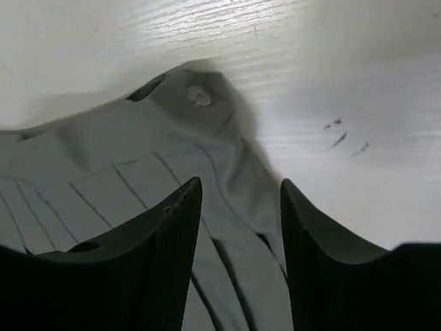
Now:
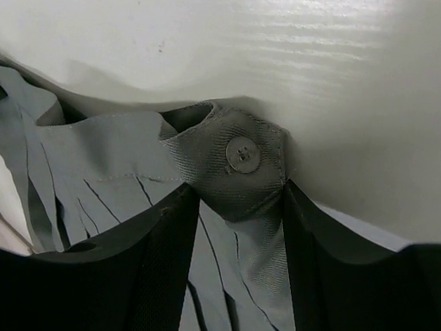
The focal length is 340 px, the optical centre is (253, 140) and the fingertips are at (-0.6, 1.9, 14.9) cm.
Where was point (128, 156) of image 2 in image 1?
[102, 148]
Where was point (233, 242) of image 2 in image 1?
[209, 165]
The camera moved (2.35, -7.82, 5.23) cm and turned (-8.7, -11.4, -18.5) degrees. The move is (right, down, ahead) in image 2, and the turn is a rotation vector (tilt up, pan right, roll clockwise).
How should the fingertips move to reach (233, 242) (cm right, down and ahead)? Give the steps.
Same point in image 1: (209, 165)
Lens distortion: small
With the camera's turn undone = (209, 165) rotated by (8.7, 11.4, 18.5) degrees = (279, 110)
Shift in y = 110 - 242 = -132 px
Pixels from centre = 110 - 140 = -30 px
Depth = (focal length × move down - pixels from centre × move ahead) / shift = (340 × (-7.82) - (-30) × 5.23) / (-132) = (-2658.8 - (-156.9)) / (-132) = -2501.9 / (-132) = 19.0 cm
Right of the camera = (x - centre x) × depth / focal length = (233 - 253) × 19.0 / 340 = -1.1 cm
Down from the camera = (y - centre y) × depth / focal length = (242 - 140) × 19.0 / 340 = 5.7 cm
Offset = (right, down, depth) - fingertips = (-1.1, 5.7, 19.0) - (-0.6, 1.9, 14.9) = (-0.5, 3.8, 4.1) cm
Would the fingertips close on that exact spot? no
